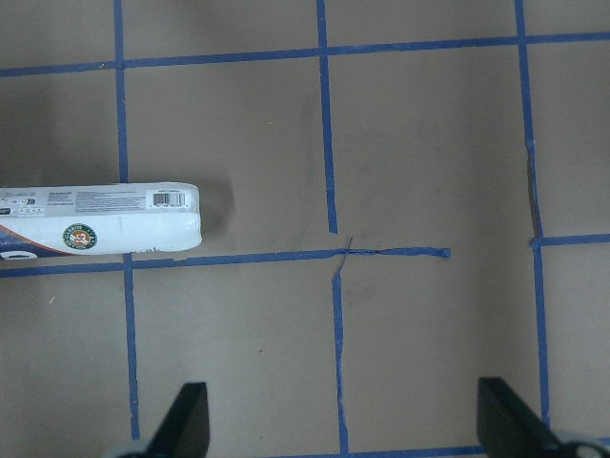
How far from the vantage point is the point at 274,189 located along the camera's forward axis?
52.3 cm

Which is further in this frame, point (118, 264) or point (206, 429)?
point (118, 264)

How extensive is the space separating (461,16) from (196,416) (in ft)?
1.784

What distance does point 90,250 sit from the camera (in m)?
0.460

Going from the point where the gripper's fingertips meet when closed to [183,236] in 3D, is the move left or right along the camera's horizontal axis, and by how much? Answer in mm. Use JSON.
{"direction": "left", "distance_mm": 140}

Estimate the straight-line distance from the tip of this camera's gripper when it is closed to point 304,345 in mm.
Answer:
370

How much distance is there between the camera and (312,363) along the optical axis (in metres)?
0.522

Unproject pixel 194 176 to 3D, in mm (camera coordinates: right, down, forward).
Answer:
(-132, -63, 524)

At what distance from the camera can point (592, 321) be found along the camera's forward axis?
520mm

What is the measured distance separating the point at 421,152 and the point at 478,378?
275mm

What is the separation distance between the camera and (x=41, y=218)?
0.455m

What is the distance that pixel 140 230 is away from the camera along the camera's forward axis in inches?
17.84

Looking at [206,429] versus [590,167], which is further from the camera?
[590,167]

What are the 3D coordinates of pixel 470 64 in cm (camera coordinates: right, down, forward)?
(19.4, -19.7, 52.3)

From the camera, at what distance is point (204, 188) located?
1.719ft

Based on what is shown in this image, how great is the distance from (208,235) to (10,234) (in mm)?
201

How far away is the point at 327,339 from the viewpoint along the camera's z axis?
0.522m

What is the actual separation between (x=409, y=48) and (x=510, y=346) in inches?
14.66

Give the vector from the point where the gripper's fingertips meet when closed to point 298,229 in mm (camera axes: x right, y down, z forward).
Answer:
(-21, -59, 363)

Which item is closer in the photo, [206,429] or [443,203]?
[206,429]

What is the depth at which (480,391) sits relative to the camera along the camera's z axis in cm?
14.4

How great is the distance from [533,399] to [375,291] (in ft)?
0.741

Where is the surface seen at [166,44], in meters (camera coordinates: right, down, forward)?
(-0.166, -0.221, 0.524)

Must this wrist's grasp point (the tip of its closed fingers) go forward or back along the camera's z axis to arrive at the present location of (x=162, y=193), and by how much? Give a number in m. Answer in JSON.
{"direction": "forward", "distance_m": 0.308}

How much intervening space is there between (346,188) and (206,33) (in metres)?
0.247
